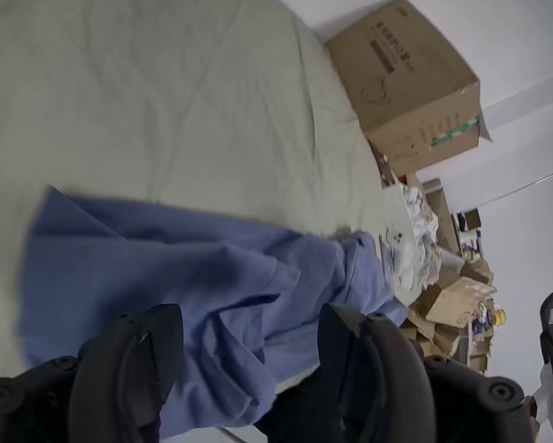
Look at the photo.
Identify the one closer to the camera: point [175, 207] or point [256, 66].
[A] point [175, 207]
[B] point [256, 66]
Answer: [A]
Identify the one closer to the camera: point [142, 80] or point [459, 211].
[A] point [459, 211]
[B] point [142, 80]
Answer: [B]
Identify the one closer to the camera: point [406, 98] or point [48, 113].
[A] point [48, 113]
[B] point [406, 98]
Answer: [A]
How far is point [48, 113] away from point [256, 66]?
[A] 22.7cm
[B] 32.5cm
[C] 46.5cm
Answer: [B]
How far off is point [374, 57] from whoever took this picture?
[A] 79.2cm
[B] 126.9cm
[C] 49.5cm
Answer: [A]
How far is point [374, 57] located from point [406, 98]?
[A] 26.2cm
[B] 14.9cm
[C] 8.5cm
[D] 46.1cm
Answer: [A]
